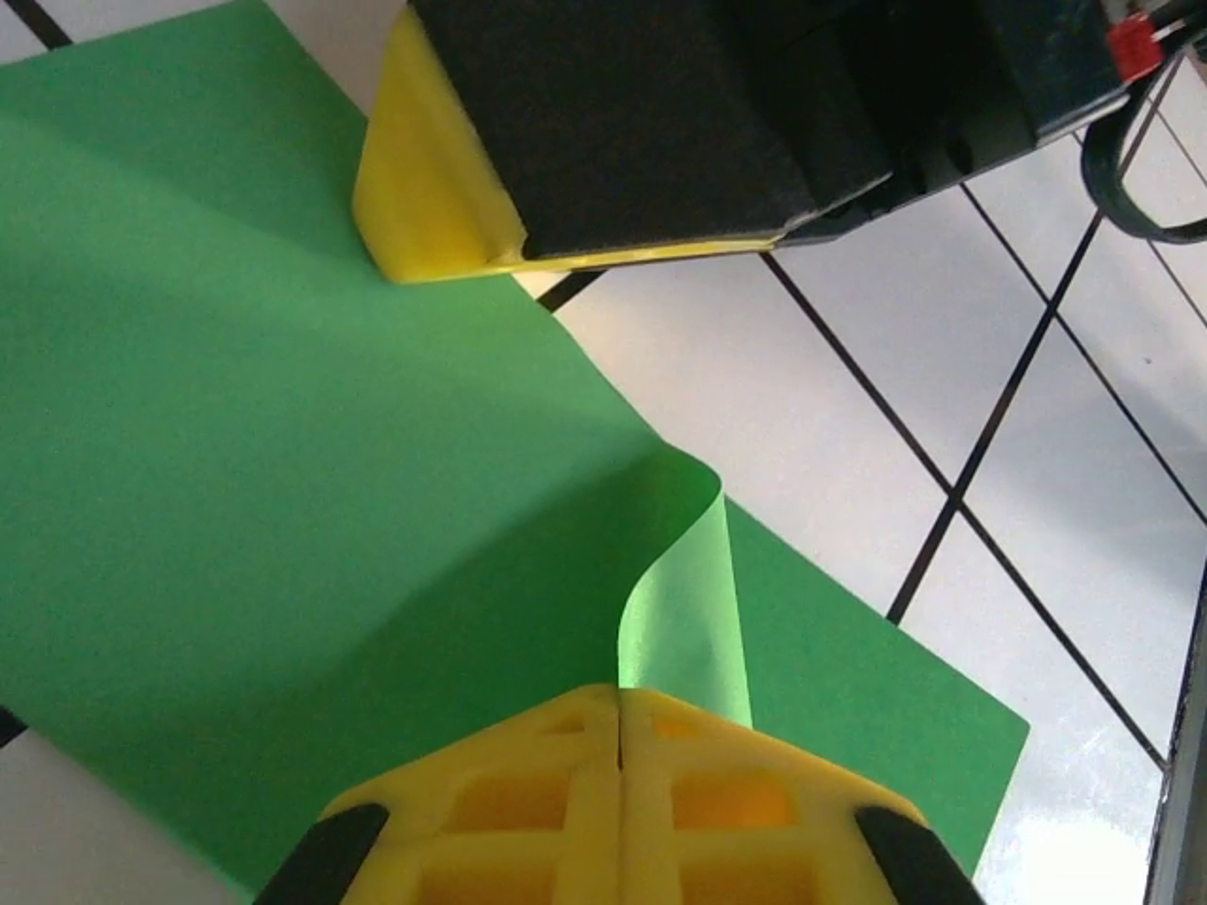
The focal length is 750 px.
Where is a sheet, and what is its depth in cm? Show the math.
Location: (283, 472)
Edge pixels: (155, 818), (588, 360)
Apparent span = √((588 − 155)² + (818 − 360)²) = 630 px
Actual span ≈ 9.7 cm
Distance from the camera = focal length × actual span ÷ apparent span = 750 × 9.7 ÷ 630 = 11.5 cm
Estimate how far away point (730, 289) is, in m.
0.169
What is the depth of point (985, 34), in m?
0.072
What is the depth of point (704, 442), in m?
0.152
